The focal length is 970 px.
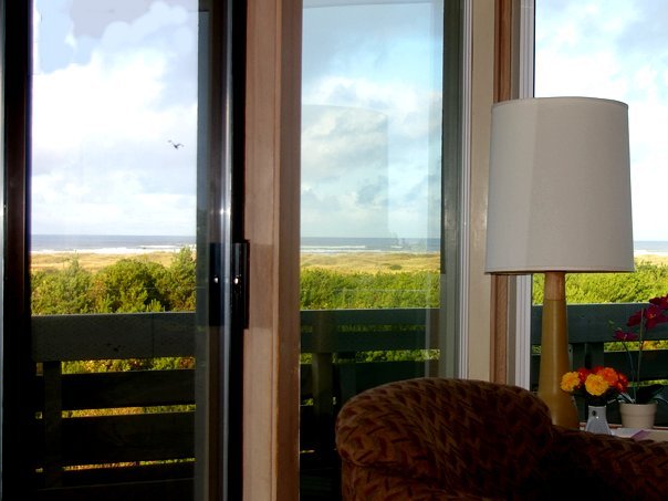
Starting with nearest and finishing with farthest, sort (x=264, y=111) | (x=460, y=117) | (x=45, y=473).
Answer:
(x=45, y=473) → (x=264, y=111) → (x=460, y=117)

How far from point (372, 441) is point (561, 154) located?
35.3 inches

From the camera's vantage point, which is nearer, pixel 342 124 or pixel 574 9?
pixel 342 124

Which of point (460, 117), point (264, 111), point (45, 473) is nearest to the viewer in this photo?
point (45, 473)

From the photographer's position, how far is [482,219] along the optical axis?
11.3 ft

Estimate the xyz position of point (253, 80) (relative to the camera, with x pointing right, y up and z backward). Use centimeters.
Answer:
(-22, 46, -264)

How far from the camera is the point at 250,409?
2.69 m

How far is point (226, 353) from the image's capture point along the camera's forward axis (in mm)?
2658

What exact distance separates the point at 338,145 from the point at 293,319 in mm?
557

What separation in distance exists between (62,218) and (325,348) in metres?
0.99

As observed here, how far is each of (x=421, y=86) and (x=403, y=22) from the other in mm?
232

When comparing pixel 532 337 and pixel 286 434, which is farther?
pixel 532 337

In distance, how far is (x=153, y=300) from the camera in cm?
245

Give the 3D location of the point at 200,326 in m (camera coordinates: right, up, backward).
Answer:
(-0.35, -0.20, -2.57)

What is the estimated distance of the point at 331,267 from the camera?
2.91 metres

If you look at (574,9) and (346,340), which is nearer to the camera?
(346,340)

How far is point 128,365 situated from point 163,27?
33.0 inches

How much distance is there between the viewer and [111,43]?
229cm

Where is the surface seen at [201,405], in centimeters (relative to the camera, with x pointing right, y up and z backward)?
(-35, -41, -260)

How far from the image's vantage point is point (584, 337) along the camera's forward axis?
3.75 metres

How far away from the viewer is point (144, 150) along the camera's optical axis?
2.39 m

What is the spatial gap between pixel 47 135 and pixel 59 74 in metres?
0.14

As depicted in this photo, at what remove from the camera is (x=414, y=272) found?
128 inches
